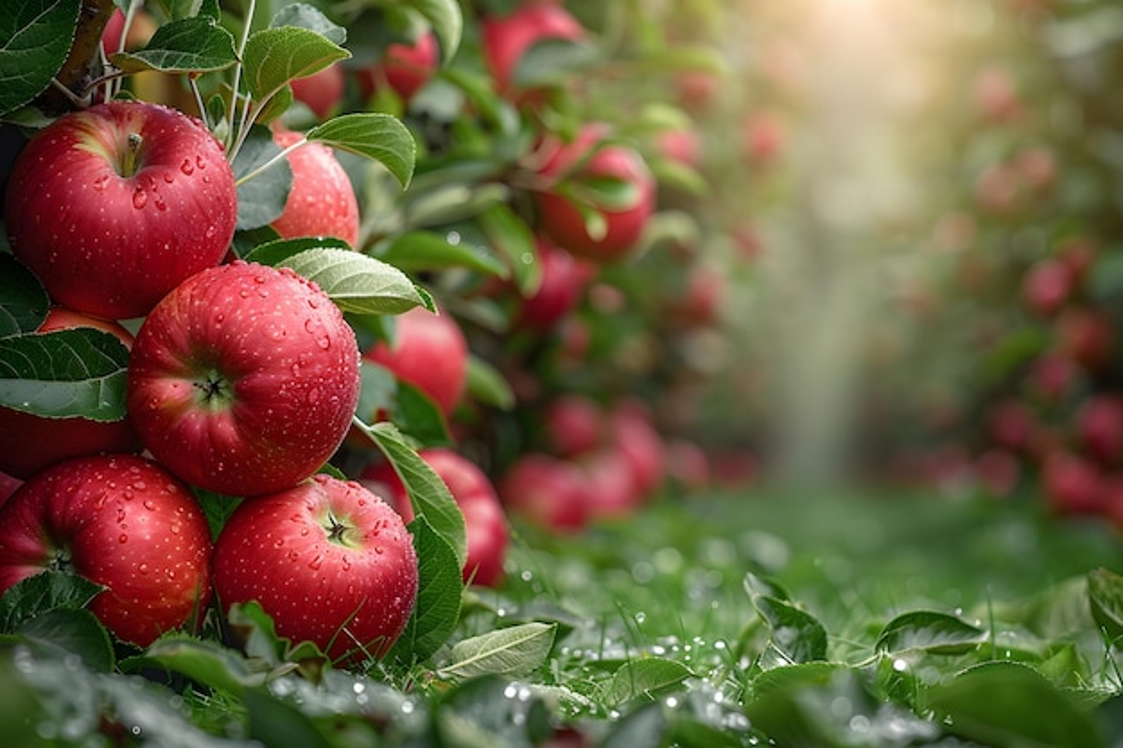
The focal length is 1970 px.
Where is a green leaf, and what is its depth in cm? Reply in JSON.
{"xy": [357, 280], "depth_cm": 69.6}
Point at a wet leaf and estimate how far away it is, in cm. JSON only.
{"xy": [503, 652], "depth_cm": 70.9}
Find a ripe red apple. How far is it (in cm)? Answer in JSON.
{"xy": [244, 379], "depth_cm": 65.5}
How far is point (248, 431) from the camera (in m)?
0.657
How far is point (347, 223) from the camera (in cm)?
76.9
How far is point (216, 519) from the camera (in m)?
0.696
